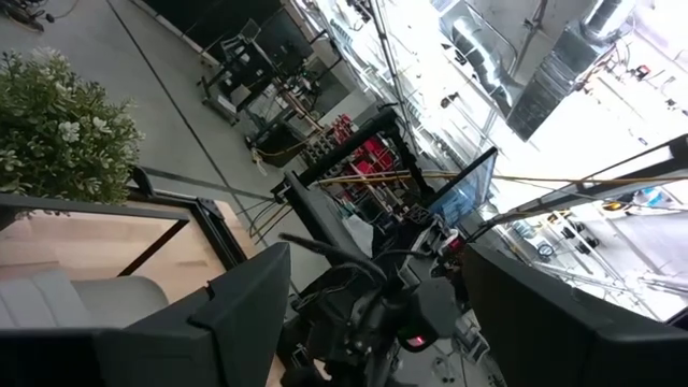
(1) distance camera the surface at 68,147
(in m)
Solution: 0.339 meters
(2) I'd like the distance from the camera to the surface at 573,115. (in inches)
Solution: 121.8 inches
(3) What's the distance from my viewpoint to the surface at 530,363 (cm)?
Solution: 7.4 centimeters
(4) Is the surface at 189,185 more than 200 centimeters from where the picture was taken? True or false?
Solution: true
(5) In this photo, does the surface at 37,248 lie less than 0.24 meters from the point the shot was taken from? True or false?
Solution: false
